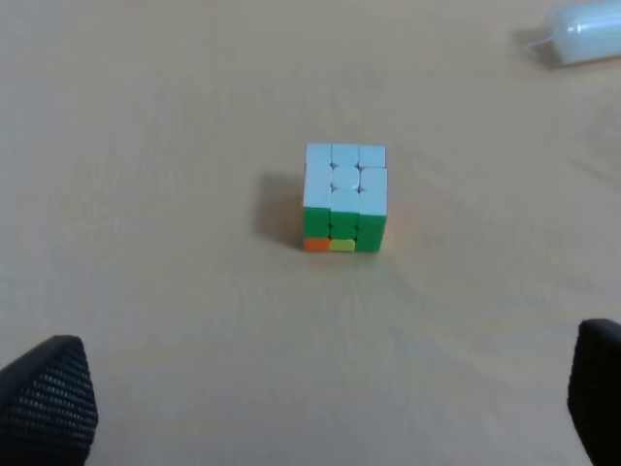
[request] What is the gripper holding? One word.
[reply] Nothing
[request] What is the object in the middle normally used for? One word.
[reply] Solving
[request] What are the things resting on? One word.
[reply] Table
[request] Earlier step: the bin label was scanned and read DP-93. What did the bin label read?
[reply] It read DP-93
[request] Checking: how far is the puzzle cube @ (344, 200) from my camera right now? A rough figure will do. Say it as you would aloud.
[reply] Thirty-one centimetres
